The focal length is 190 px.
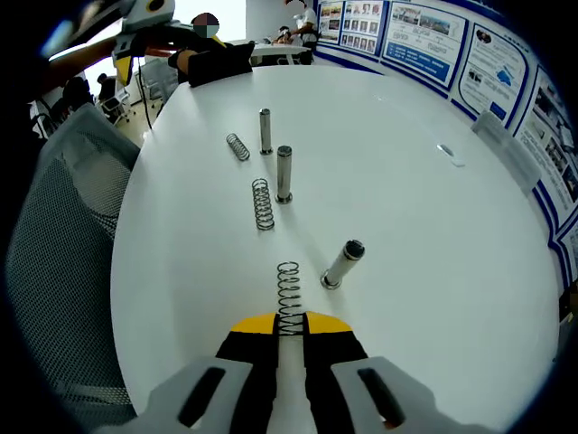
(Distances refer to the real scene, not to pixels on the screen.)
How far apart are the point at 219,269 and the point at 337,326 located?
103mm

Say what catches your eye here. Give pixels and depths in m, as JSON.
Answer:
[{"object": "worktop", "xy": [406, 200], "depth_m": 0.199}]

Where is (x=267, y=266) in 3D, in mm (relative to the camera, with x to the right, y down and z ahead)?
(-20, 34, 150)

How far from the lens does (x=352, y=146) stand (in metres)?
0.249

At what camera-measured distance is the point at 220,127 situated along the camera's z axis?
26.8 cm

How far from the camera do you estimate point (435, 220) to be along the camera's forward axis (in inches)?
7.30

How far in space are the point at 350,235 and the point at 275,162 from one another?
0.400ft

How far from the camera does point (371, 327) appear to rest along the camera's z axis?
0.407 feet

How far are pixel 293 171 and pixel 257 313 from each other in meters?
0.153

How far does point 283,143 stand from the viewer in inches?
9.53

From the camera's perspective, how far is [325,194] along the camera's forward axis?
194mm

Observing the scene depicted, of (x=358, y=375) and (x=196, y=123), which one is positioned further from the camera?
(x=196, y=123)

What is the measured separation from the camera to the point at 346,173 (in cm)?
21.5

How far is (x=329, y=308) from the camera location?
133mm

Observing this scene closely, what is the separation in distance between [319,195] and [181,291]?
0.519 ft

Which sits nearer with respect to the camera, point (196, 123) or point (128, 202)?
point (128, 202)

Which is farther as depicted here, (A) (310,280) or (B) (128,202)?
(B) (128,202)

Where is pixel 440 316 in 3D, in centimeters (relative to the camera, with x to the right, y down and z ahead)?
(14.1, 8.8, 12.4)
